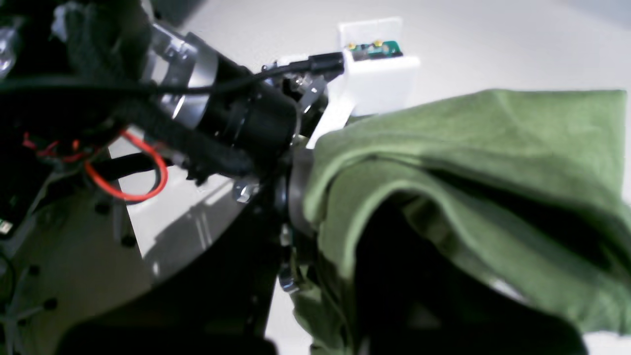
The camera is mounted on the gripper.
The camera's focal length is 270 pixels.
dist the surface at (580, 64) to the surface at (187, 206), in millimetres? The 3D distance between the surface at (580, 64) and the surface at (187, 206) comes to 433 millimetres.
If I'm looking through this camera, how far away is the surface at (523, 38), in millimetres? The camera is separated from the surface at (523, 38) by 249 millimetres.
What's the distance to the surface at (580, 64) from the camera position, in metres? Measured from the camera, the surface at (580, 64) is 0.225 metres away.
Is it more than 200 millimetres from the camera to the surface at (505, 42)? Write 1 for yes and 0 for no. 1
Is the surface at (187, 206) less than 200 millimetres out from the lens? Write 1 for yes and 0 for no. 0
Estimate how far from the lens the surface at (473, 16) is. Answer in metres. From where the picture was taken, the surface at (473, 16) is about 0.275 metres away.
